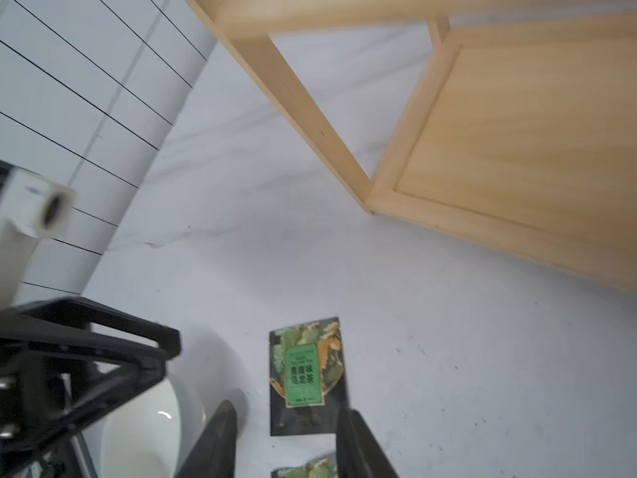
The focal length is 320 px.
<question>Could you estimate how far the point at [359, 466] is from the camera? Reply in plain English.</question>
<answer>The range from the camera to the point at [359, 466] is 73 mm.</answer>
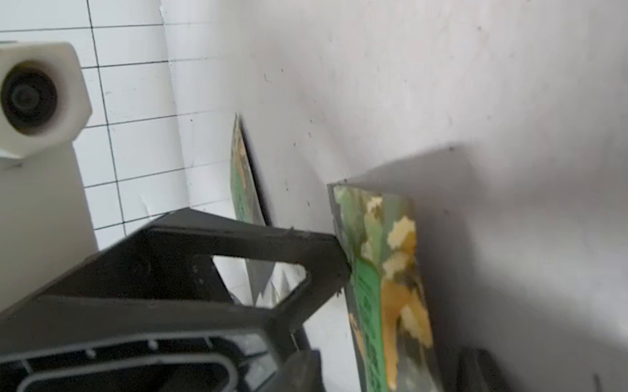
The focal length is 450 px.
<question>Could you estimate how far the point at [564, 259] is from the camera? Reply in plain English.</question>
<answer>The range from the camera to the point at [564, 259] is 68 mm.</answer>
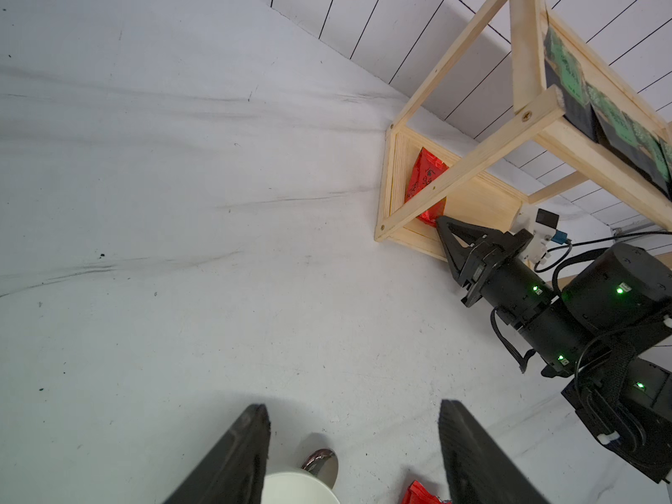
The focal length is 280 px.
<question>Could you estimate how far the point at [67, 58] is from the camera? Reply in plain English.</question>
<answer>The range from the camera to the point at [67, 58] is 277 mm.</answer>
